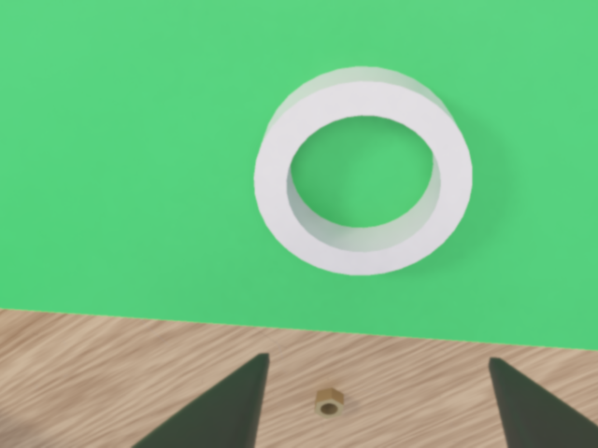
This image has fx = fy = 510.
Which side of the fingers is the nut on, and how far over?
Around 2.8 centimeters to the left.

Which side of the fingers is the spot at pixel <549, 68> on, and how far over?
Around 8.6 centimeters to the right.

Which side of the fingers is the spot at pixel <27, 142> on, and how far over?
Around 17.3 centimeters to the left.

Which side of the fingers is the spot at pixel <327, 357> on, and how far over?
Around 2.8 centimeters to the left.

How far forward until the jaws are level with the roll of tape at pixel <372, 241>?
13.1 centimeters along the approach axis.

